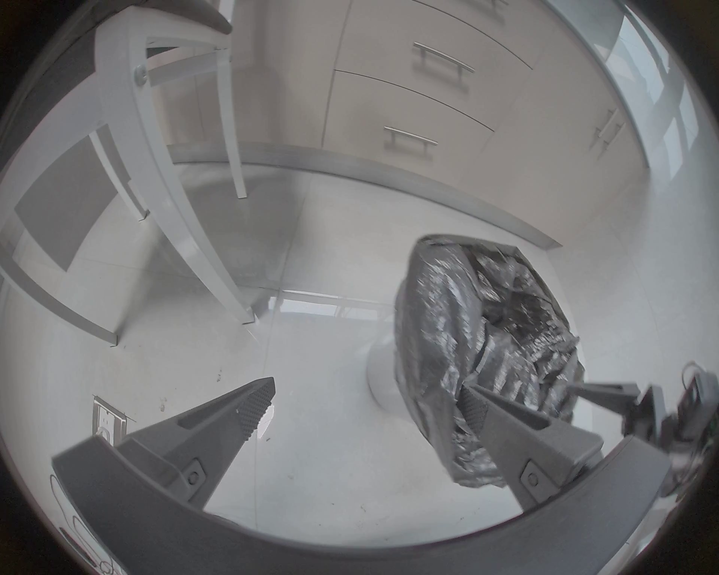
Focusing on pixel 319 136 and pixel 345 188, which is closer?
pixel 319 136

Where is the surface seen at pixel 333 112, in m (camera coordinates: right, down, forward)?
(-0.066, -0.457, 0.392)

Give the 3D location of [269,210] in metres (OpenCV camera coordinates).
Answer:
(-0.246, -0.214, 0.479)

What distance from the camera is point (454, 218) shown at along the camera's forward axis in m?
0.677

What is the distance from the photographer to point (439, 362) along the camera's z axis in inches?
3.52

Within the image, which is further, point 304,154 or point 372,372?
point 304,154

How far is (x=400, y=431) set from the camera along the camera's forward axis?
0.993ft

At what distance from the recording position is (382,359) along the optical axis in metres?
0.364

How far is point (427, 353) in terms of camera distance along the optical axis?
9.2cm

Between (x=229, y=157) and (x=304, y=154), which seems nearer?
(x=229, y=157)

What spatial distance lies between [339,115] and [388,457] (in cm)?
77.1

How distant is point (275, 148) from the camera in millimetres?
521

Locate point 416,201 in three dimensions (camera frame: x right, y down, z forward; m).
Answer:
(0.214, -0.318, 0.661)

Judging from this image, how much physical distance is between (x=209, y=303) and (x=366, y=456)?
413 mm

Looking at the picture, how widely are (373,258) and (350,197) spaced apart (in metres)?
0.242

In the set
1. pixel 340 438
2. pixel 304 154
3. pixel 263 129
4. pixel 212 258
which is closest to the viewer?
pixel 212 258

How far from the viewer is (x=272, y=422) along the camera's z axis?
0.869 ft

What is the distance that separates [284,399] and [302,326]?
0.136 meters

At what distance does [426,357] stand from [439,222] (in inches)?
25.90

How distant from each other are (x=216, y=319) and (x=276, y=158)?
0.559 meters

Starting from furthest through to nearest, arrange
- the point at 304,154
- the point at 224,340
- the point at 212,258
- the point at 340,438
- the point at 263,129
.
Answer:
the point at 304,154 → the point at 263,129 → the point at 224,340 → the point at 340,438 → the point at 212,258

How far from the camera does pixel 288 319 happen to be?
0.360m

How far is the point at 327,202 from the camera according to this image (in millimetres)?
544
